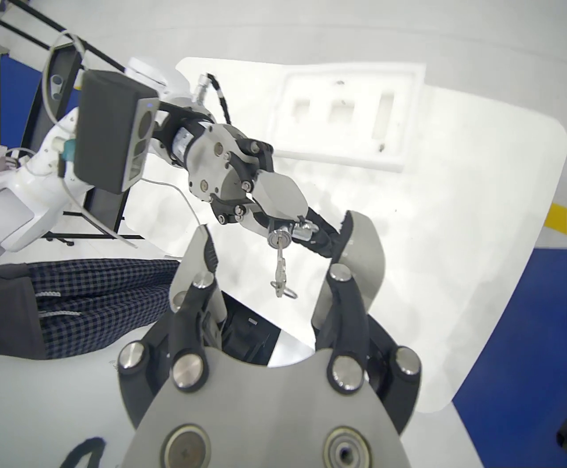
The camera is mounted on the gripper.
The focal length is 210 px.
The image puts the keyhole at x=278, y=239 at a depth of seven inches.
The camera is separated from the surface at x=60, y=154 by five inches.
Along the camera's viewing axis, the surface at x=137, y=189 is twenty-eight inches out.
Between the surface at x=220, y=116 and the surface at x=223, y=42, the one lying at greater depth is the surface at x=223, y=42.
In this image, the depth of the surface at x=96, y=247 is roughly sixty-eight inches.
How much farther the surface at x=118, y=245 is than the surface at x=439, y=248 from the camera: forty-eight inches.
